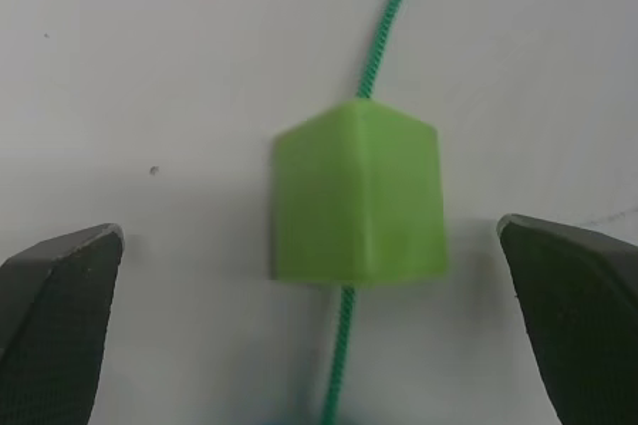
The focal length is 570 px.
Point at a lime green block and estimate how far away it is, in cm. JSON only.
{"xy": [357, 175], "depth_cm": 8.5}
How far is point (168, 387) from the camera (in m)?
0.103
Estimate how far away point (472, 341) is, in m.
0.100
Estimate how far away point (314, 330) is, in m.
0.103
